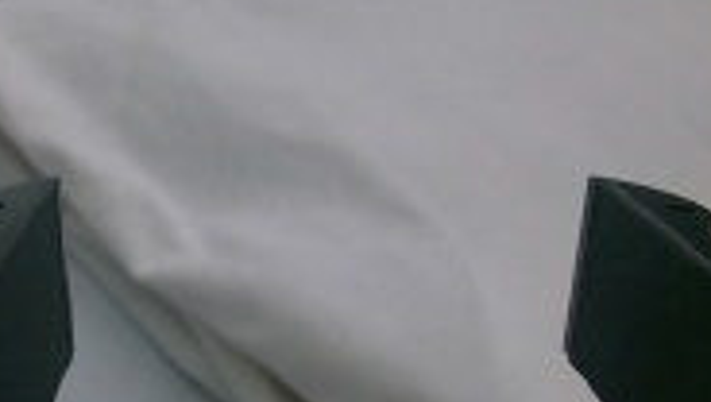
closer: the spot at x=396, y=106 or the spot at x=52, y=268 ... the spot at x=52, y=268
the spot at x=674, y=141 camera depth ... 0.235 meters
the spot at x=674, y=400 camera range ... 0.090 meters
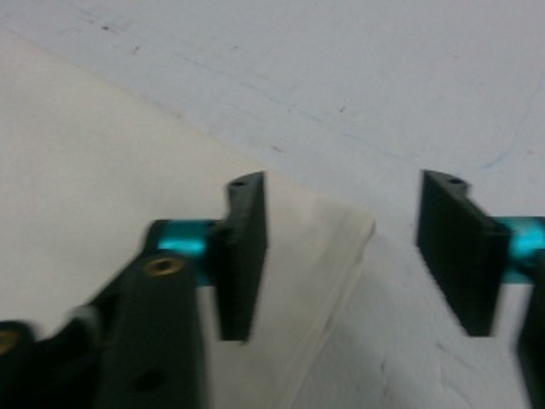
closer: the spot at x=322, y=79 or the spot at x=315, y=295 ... the spot at x=315, y=295
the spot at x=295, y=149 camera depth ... 0.165 meters
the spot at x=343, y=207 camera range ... 0.145 meters
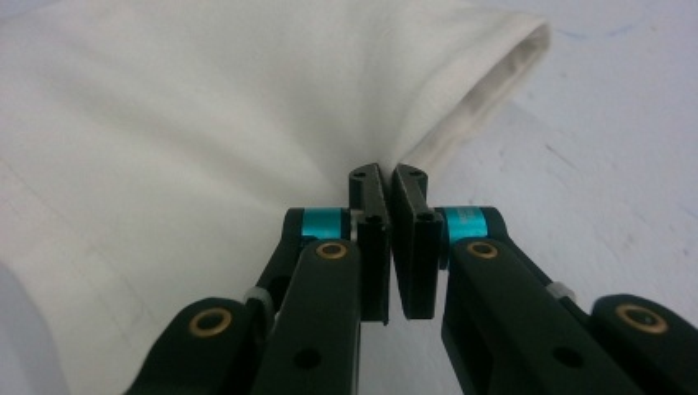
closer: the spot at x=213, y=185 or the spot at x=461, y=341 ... the spot at x=461, y=341
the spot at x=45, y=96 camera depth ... 0.151 meters
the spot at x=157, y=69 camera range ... 0.157 meters
